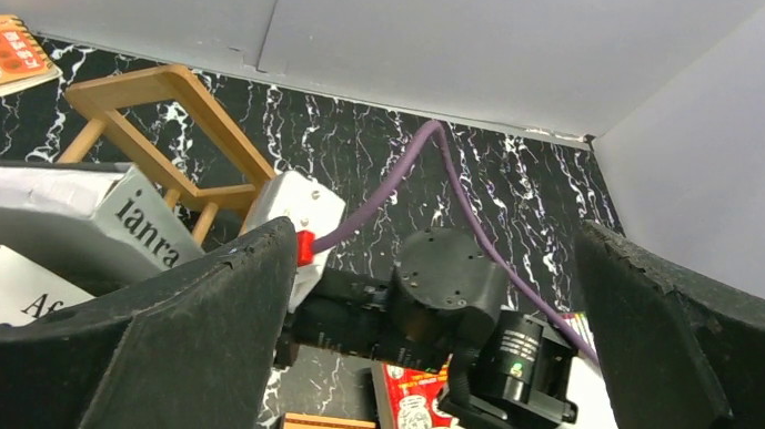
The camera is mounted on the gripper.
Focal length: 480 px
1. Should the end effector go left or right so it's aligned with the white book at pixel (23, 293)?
left
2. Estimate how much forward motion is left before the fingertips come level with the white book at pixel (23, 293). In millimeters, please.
34
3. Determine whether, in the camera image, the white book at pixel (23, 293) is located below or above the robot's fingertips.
below
